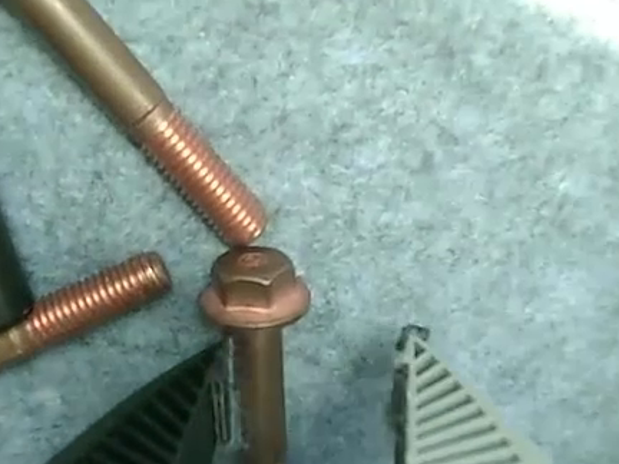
Q: How far is it from the surface at x=274, y=221 over to the bolt at pixel x=258, y=410 (millimetres)?
A: 36 mm.
Q: Looking at this photo, what's the depth of the surface at x=274, y=221 (millimetres)?
A: 125 mm.
Q: At what distance from the camera does the bolt at pixel x=258, y=410 appear (millimetres)?
A: 119 mm.
Q: How far does the camera sit from the surface at x=252, y=411 (millimetres)?
A: 119 mm.
Q: I want to know how far the surface at x=247, y=163 is from the camera. (in millimetres)
A: 122 mm.
Q: Estimate, in the real 3D scene, the distance from the surface at x=252, y=411 to the surface at x=272, y=257. (in millimetres)
A: 30 mm.
Q: Guess how far the surface at x=272, y=257 is from the lens. (in millimetres)
A: 116 mm.
Q: I need the actual distance from the surface at x=293, y=330 to the surface at x=419, y=122, not the on-screen one. (in millimetres)
A: 48 mm.
